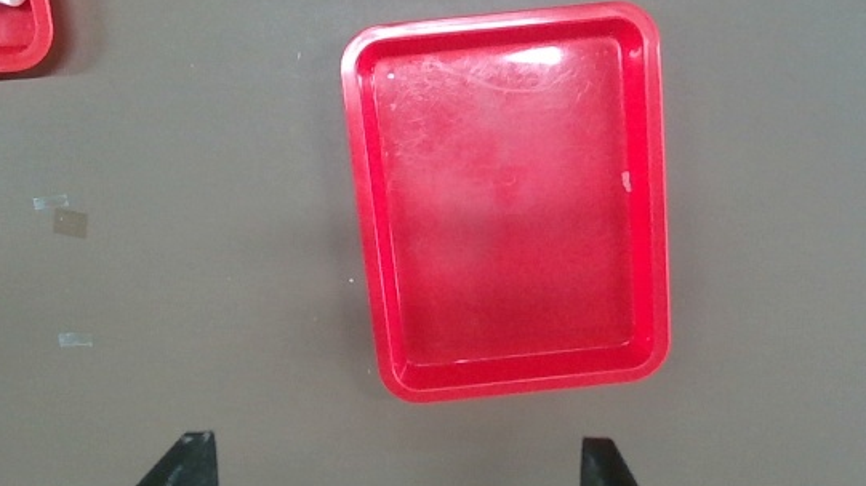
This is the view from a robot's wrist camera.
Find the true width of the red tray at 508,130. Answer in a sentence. The width across the red tray at 508,130 works out to 264 mm.
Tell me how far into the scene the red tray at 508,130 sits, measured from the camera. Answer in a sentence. Seen from the camera, the red tray at 508,130 lies at a depth of 551 mm.
